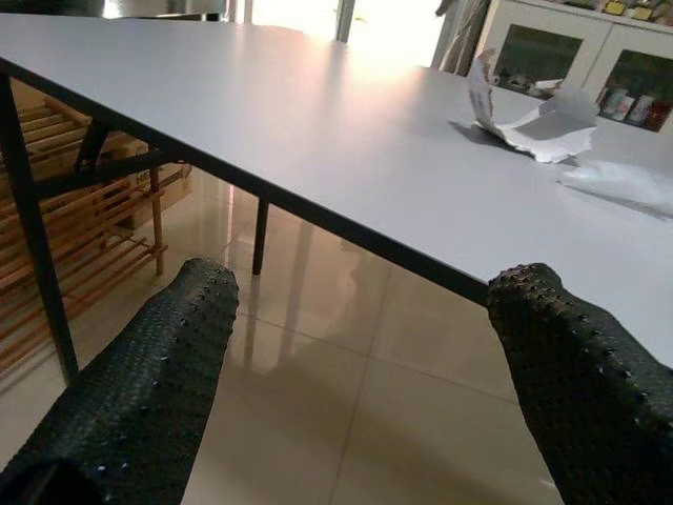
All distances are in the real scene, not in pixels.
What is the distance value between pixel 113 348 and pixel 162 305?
1.1cm

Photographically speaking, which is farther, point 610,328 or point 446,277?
point 446,277

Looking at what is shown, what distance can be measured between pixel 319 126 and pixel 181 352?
1.231 feet

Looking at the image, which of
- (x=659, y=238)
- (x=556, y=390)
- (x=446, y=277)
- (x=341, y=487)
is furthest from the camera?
(x=341, y=487)

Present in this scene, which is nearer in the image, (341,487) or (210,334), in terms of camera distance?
(210,334)

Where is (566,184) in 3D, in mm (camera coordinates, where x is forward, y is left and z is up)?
(398, -215, 59)

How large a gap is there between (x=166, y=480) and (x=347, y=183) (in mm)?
268

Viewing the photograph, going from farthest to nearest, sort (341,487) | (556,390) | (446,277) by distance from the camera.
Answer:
(341,487), (446,277), (556,390)

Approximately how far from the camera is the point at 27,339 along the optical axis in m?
0.88

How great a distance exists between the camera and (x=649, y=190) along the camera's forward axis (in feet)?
1.23

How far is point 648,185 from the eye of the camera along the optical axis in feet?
1.23

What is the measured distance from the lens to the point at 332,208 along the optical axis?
0.28m

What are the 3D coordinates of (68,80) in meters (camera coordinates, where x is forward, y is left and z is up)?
(0.402, 0.258, 0.160)

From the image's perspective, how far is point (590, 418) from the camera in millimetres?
66

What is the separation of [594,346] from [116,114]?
390 mm

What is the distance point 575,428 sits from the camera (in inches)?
2.73

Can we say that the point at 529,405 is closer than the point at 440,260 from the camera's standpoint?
Yes

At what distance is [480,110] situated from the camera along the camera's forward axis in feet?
1.51

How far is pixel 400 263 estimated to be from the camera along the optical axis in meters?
0.26

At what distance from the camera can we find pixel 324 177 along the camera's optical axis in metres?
0.32

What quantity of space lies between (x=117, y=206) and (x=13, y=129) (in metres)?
0.50

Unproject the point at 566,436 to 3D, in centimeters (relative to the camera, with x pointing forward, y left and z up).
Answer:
(7.2, -3.9, -3.2)

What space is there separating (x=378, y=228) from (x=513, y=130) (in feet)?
1.11
